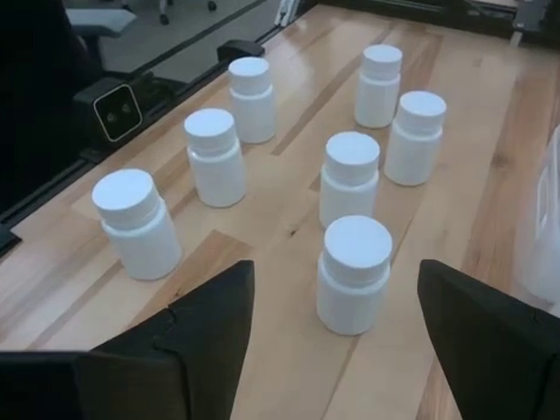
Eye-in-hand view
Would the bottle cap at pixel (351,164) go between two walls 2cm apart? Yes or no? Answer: No
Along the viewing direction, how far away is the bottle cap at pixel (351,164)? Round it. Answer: About 25cm
